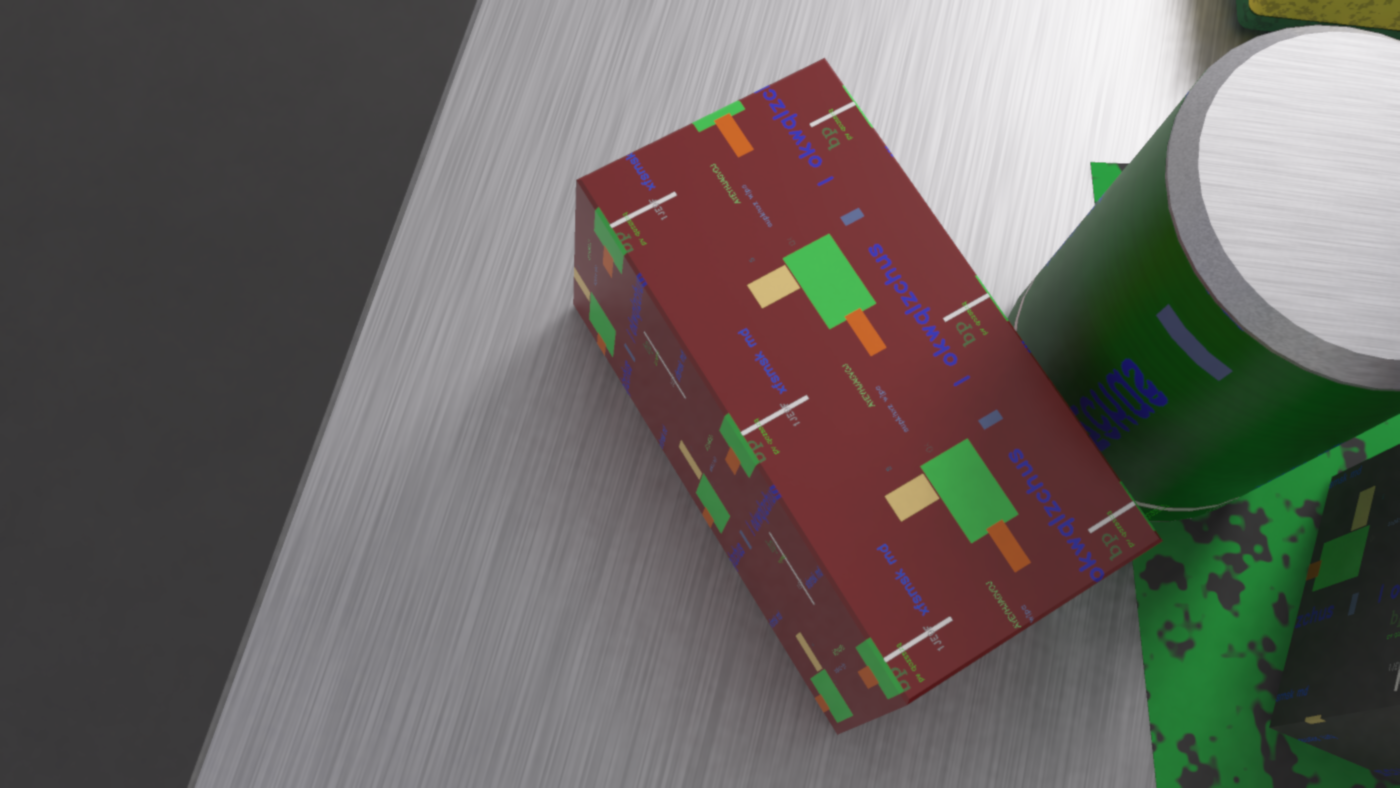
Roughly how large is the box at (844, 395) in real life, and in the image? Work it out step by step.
Actual size ≈ 12.2 cm
Opposite edges: (674, 131), (1003, 642)
Size in pixels = sqrt((1003 - 674)^2 + (642 - 131)^2) = 608 px
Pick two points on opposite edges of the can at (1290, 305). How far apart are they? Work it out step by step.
Actual size ≈ 7.0 cm
Opposite edges: (1163, 122), (1375, 426)
Size in pixels = sqrt((1375 - 1163)^2 + (426 - 122)^2) = 371 px
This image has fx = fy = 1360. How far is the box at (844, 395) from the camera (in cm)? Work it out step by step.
Distance = focal length * actual size / size in pixels = 1360 * 12.2 / 608 = 27.3 cm
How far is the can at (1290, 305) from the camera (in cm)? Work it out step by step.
Distance = focal length * actual size / size in pixels = 1360 * 7.0 / 371 = 25.7 cm
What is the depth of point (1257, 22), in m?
0.386
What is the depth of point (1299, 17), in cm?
38.2
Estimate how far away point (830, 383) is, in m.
0.269
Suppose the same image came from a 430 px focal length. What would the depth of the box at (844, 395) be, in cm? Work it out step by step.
Distance = focal length * actual size / size in pixels = 430 * 12.2 / 608 = 8.6 cm
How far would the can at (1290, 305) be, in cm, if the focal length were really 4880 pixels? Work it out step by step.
Distance = focal length * actual size / size in pixels = 4880 * 7.0 / 371 = 92.1 cm
